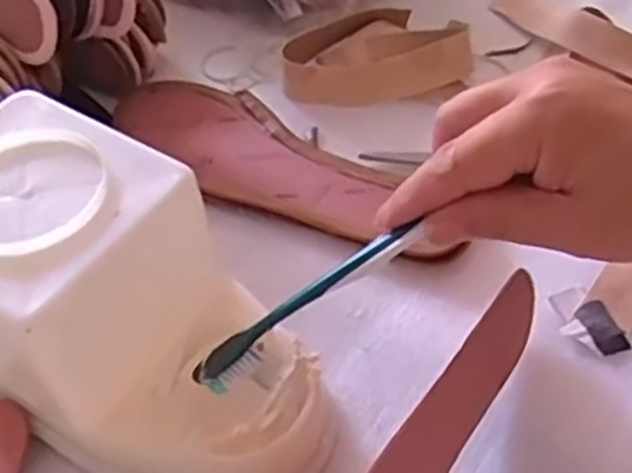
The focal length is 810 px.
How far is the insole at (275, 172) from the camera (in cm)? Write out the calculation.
Opposite edges: (126, 94), (375, 235)
True span ~ 17.5 cm
Span in the image = sqrt((375 - 126)**2 + (235 - 94)**2) = 286 px
Distance = focal length * true span / span in the image = 810 * 17.5 / 286 = 49.6 cm
